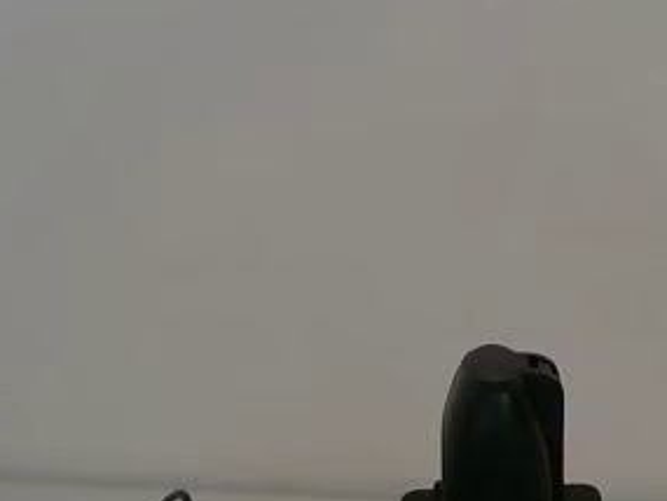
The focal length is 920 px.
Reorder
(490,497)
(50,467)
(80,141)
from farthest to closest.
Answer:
(50,467) → (80,141) → (490,497)

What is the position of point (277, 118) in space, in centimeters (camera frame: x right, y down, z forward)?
(-3.1, -7.6, 55.5)

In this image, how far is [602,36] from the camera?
0.48 meters

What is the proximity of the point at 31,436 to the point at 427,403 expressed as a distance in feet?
1.00

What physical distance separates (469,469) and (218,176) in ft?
1.48

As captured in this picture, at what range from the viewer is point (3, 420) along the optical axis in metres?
0.71

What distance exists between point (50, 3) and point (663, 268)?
1.271 feet

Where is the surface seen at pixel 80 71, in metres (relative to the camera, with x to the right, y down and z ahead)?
(-0.147, -0.105, 0.581)

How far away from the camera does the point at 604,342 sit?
54.8 cm

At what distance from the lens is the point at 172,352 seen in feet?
2.11

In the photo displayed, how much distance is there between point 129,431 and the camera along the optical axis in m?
0.68

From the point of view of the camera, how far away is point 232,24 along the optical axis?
54.1 centimetres

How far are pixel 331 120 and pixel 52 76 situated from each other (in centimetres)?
17.3

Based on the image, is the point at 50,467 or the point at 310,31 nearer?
the point at 310,31

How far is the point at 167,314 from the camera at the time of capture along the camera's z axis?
2.072 feet

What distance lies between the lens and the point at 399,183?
54.8 centimetres

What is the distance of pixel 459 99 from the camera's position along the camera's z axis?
517 millimetres

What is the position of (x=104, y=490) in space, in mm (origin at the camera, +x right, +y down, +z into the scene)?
(-158, 168, 658)

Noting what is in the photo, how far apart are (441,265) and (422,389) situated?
0.09 m

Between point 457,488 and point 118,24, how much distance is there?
18.50 inches

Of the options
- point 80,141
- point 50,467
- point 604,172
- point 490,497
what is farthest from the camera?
point 50,467

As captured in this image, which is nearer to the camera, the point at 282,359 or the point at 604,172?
the point at 604,172

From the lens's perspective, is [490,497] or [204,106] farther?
[204,106]
